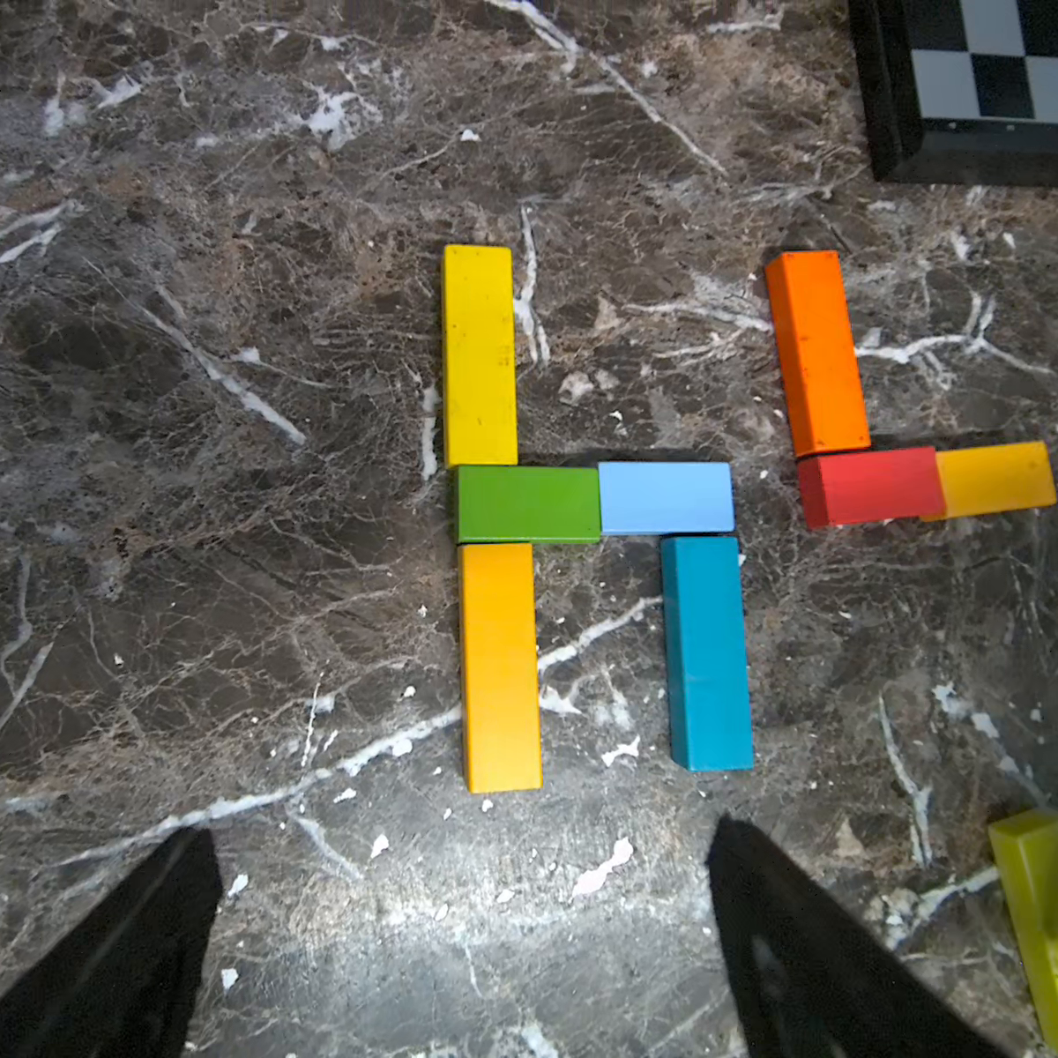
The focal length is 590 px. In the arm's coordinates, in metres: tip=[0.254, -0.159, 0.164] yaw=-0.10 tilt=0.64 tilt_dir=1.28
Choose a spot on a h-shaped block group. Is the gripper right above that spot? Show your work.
H-shaped block group: pixel (525, 505)
Going straight down, the gripper lands at: (401, 707)
Offset right in the picture ≈ 0.050 m
Offset up in the picture ≈ 0.076 m
Picture right, in the arm's axes = (cos(yaw), sin(yaw)) = (cos(-0.10), sin(-0.10)) = (0.995, -0.100)
Picture up, in the arm's axes = (-sin(yaw), cos(yaw)) = (0.100, 0.995)
Move = offset right · picture right + offset up · picture up = 0.050 · (0.995, -0.100) + 0.076 · (0.100, 0.995) = (0.057, 0.071) m
Target = tip + move = (0.254, -0.159) + (0.057, 0.071) = (0.311, -0.088) m
Distance to move = √(0.057² + 0.071²) = 0.091 m
Lined up (within 0.02 m)? 0.091 ≥ 0.02, so no
